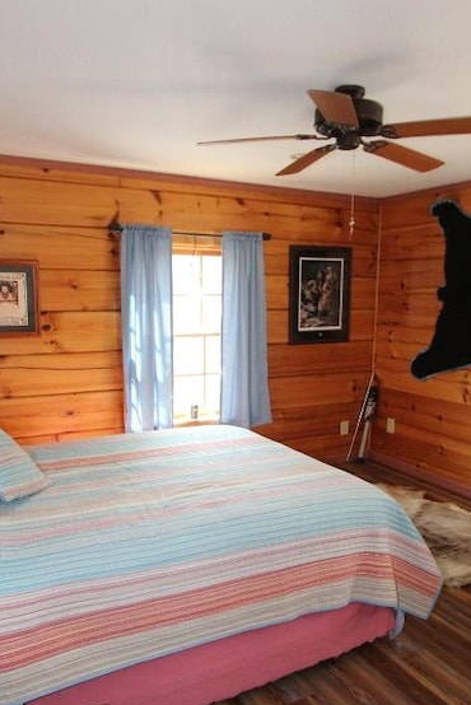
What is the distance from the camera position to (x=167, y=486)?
251 centimetres

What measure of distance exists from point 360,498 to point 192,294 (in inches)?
92.6

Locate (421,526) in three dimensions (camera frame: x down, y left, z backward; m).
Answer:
(1.21, -1.29, -3.69)

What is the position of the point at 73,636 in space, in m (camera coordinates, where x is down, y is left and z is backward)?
(0.95, 0.54, -1.78)

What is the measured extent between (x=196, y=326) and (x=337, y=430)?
5.66 ft

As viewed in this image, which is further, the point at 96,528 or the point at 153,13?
the point at 96,528

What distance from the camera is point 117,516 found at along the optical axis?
2154mm

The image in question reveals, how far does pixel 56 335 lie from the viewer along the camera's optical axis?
3762 mm

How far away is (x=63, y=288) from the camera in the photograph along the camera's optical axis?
12.3 ft

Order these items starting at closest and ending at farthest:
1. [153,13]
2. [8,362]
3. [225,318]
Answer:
[153,13], [8,362], [225,318]

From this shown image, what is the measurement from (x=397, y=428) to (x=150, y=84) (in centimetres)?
366

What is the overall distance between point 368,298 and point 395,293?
27cm

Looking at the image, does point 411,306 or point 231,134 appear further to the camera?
point 411,306

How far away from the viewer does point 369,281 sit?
16.7 feet

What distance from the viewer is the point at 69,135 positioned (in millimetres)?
3057

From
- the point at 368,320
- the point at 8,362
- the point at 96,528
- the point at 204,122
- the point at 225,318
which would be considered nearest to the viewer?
the point at 96,528

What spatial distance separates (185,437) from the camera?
11.2 ft

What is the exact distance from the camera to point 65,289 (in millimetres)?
3765

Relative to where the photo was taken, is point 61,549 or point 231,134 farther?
point 231,134

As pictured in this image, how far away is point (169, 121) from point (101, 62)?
0.71m

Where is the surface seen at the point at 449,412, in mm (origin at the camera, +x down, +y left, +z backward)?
(507, -1754, -4437)

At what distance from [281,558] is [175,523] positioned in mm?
452

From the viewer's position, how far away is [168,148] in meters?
3.29
